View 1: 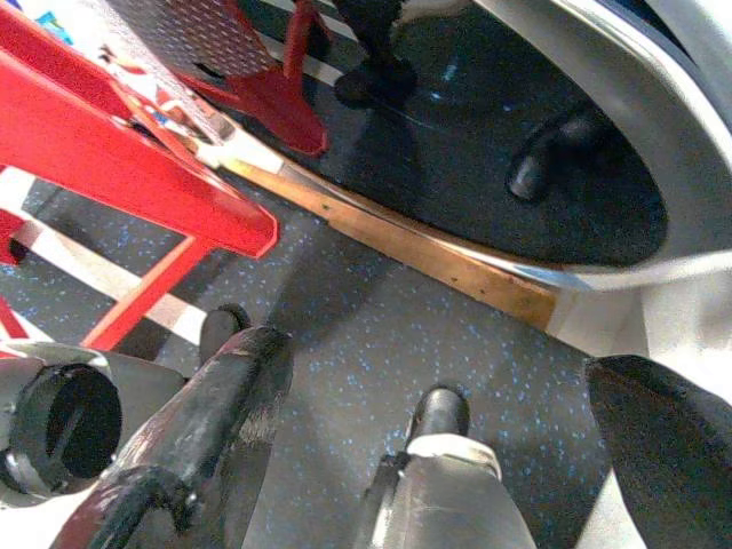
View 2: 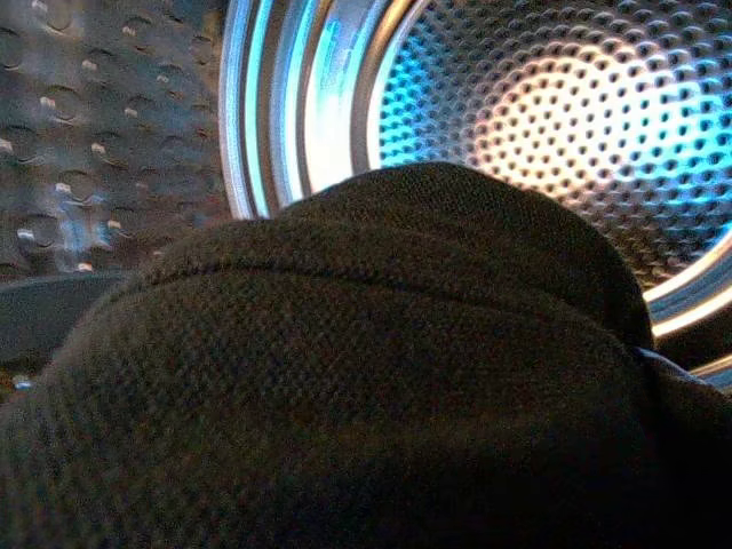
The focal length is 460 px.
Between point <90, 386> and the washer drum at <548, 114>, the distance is 42.4 cm.
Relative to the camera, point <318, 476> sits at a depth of 6.1 cm.
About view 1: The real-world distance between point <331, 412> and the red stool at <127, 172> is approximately 39.2 cm.
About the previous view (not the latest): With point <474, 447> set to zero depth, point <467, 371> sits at 31.2 cm.
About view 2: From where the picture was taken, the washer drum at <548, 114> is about 40.7 cm away.
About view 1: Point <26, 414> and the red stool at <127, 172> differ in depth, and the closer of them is point <26, 414>.
